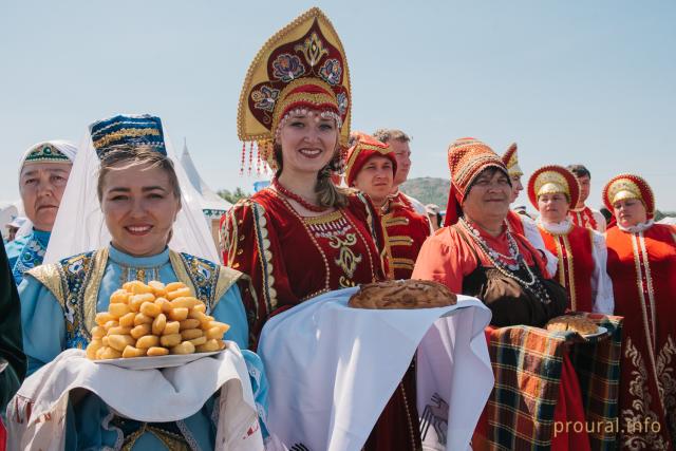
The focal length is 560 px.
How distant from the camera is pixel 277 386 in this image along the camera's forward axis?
229 centimetres

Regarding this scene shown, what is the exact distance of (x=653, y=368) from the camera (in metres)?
4.75

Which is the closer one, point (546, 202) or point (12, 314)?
point (12, 314)

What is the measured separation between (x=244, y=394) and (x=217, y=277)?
25.2 inches

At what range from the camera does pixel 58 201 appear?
3.31 m

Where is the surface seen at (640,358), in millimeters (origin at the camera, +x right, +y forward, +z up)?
(2576, 4785, -1133)

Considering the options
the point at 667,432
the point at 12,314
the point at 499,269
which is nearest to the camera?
the point at 12,314

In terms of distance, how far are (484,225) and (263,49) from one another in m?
1.62

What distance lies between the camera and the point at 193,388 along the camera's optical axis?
5.32 feet

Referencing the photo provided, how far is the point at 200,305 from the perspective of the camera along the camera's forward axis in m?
1.78

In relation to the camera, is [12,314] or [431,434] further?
[431,434]

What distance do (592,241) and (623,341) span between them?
0.92 metres

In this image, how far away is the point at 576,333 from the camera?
8.87ft

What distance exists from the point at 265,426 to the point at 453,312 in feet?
3.01

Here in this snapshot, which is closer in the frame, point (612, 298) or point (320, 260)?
point (320, 260)

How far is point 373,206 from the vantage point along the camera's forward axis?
10.4 ft

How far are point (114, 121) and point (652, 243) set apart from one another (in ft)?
15.3

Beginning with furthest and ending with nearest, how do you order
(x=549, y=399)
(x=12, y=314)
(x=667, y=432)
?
1. (x=667, y=432)
2. (x=549, y=399)
3. (x=12, y=314)

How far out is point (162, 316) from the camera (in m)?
1.66

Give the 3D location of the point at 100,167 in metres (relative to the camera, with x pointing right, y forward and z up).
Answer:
(-0.90, 2.14, 0.22)

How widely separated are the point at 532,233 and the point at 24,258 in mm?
3606

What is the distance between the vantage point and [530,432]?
8.77ft

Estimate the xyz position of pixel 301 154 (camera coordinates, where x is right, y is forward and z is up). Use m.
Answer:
(-0.18, 2.83, 0.36)
